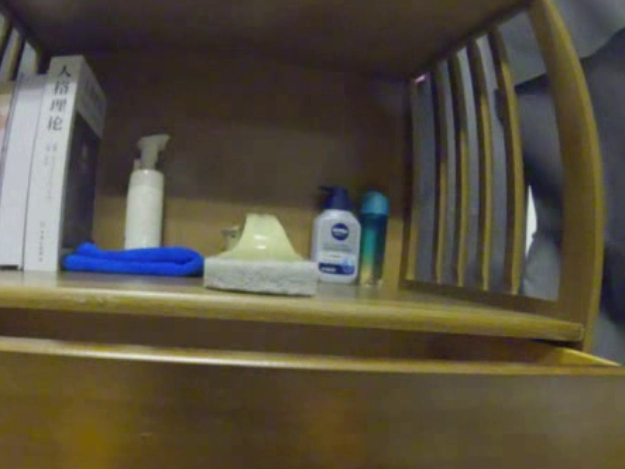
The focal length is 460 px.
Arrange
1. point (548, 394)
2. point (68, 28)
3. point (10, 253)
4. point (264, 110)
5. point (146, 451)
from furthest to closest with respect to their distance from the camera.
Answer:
1. point (264, 110)
2. point (68, 28)
3. point (10, 253)
4. point (548, 394)
5. point (146, 451)

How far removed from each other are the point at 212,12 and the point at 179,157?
26.6 cm

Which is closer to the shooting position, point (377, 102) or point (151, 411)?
point (151, 411)

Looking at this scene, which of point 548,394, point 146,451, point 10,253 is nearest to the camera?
point 146,451

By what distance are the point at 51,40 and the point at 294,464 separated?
0.682m

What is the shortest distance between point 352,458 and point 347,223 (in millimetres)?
513

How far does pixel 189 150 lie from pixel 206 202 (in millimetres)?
99

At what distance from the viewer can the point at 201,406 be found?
0.120 m

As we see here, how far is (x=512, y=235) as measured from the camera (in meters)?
0.406

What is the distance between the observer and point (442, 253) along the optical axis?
1.765ft

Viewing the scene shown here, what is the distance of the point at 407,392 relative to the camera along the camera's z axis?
0.443 feet

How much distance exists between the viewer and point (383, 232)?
0.670 meters

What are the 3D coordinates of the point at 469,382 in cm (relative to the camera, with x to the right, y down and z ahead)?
(5.5, 5.3, 14.0)

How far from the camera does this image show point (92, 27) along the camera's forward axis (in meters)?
0.513

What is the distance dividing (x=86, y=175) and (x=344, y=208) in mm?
355

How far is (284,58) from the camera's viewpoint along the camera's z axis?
0.655 m

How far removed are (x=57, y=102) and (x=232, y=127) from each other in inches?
11.25

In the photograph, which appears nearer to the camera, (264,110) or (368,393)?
(368,393)

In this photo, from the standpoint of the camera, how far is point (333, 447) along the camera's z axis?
0.422 ft

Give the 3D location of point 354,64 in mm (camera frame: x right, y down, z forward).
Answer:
(77, -309, 663)

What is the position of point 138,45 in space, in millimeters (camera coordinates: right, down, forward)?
(-230, -339, 589)

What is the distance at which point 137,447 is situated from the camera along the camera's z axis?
4.49 inches

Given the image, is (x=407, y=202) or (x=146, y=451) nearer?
(x=146, y=451)
